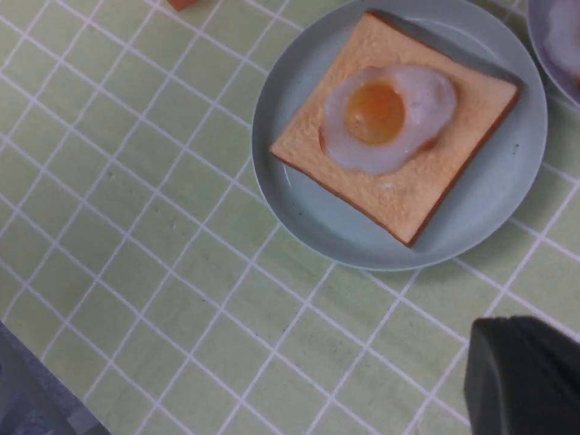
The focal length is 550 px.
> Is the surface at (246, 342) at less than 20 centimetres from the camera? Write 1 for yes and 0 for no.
0
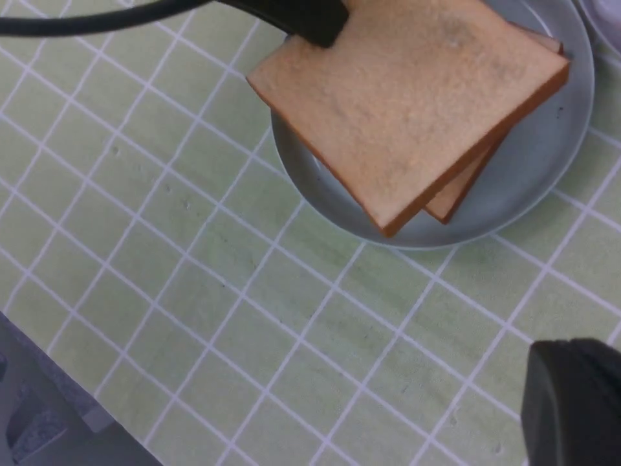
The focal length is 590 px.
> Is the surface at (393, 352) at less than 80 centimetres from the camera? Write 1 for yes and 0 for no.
1
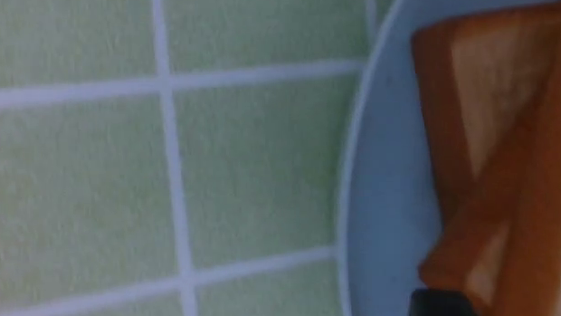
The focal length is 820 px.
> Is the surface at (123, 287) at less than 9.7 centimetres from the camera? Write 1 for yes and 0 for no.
0
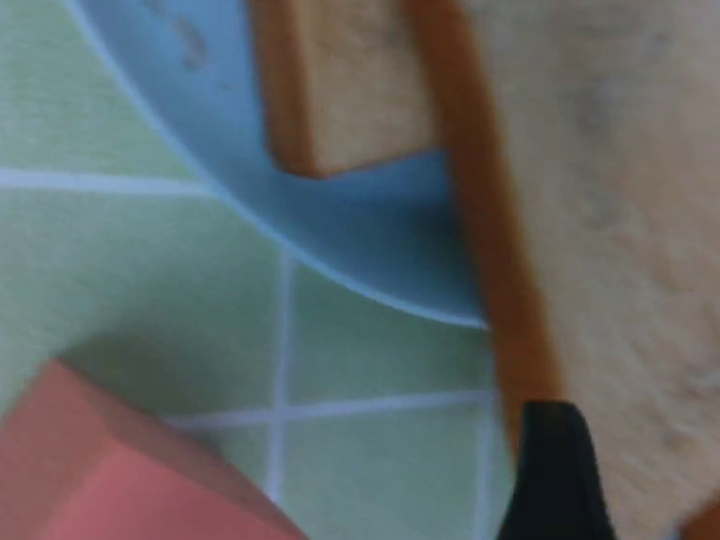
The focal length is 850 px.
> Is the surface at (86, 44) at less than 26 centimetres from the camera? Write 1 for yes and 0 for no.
1
